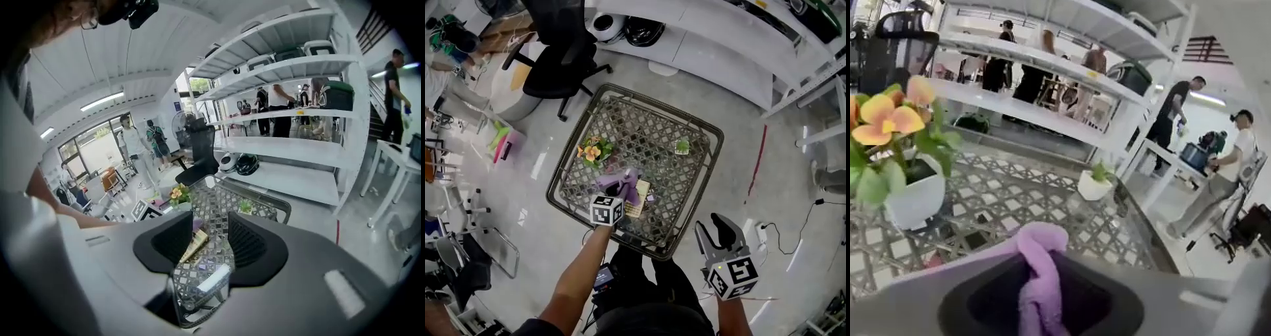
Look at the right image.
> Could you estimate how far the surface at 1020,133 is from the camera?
166.9 cm.
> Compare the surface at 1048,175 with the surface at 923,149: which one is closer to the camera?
The surface at 923,149.
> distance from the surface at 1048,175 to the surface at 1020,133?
141.6 cm.
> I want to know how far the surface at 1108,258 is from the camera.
22.7 cm.
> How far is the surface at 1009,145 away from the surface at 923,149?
32.4 cm.
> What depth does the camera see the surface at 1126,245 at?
26.9 cm.
